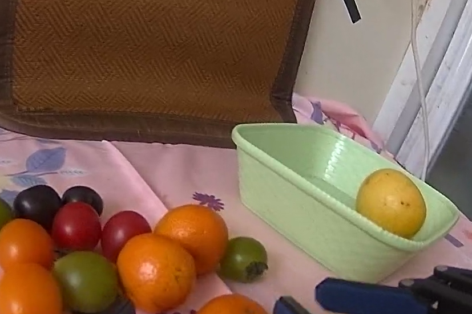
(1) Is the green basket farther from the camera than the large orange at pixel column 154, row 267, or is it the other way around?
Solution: The green basket, by depth.
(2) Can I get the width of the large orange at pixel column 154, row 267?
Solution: Roughly 1.5 inches.
